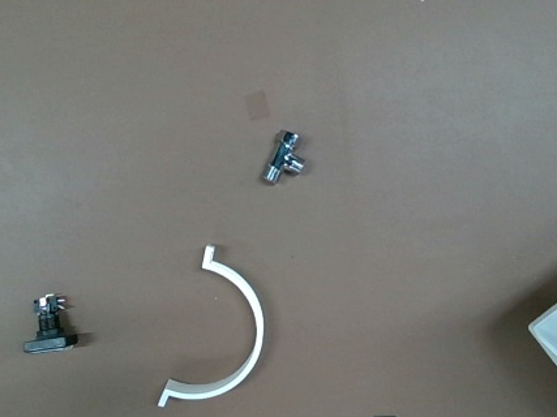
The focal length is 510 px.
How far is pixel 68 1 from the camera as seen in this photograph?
0.57 meters

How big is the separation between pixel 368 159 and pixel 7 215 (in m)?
0.42

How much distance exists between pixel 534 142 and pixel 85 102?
50.8 centimetres

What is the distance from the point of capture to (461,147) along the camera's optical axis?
1.903 feet

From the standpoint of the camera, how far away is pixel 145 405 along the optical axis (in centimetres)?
57.9

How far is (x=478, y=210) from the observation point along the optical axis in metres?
0.58

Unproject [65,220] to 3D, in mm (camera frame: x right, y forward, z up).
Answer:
(-246, 574, -15)

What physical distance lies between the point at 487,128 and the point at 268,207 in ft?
0.86

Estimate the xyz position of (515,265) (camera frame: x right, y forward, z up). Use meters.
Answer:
(0.271, 0.583, -0.066)

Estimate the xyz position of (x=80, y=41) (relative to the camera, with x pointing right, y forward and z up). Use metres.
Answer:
(-0.224, 0.571, 0.189)

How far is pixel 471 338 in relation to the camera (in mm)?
583

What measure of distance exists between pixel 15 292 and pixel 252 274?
11.04 inches

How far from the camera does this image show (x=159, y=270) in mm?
577

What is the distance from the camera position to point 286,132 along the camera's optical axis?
0.57m

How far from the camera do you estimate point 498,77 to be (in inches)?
22.81

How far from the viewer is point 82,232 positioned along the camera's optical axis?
0.57 m

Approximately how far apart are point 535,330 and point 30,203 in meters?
0.56

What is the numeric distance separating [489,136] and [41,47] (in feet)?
1.69
